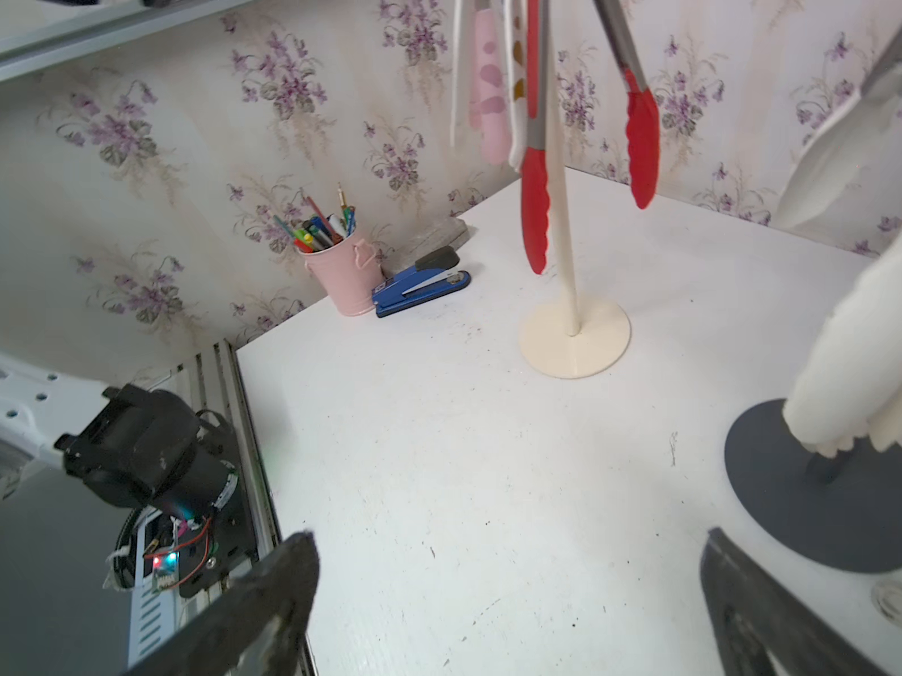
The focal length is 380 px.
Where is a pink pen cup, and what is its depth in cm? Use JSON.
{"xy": [346, 267], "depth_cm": 56.6}
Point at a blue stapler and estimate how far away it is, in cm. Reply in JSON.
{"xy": [402, 291], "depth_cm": 58.9}
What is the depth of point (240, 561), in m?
0.378
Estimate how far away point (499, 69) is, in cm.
27.3
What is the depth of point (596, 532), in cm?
32.8
